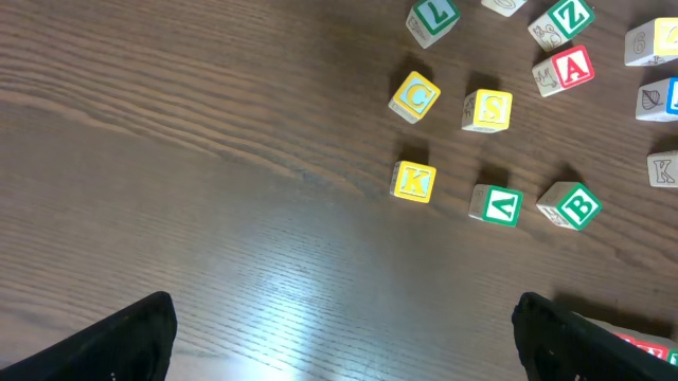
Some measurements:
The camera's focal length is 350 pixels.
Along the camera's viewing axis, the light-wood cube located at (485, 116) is 283 mm out.
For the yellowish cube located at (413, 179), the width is 34 mm.
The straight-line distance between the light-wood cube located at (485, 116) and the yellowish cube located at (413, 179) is 79 mm.
